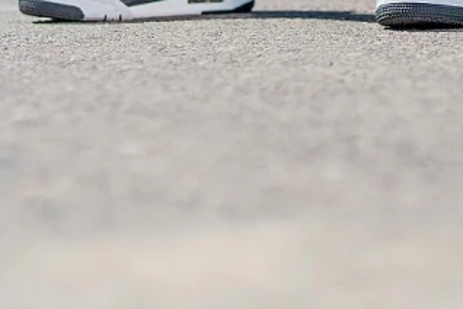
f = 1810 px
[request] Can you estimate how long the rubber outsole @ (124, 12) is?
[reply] 0.25m
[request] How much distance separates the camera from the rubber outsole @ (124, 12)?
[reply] 1.92m
